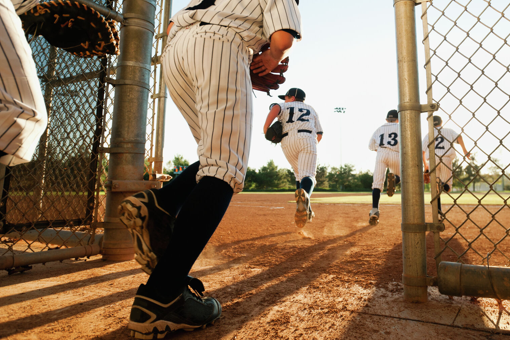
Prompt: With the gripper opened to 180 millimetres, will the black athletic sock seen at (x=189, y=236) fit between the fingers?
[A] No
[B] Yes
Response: [B]

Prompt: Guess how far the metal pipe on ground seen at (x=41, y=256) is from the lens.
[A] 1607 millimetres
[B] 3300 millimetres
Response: [A]

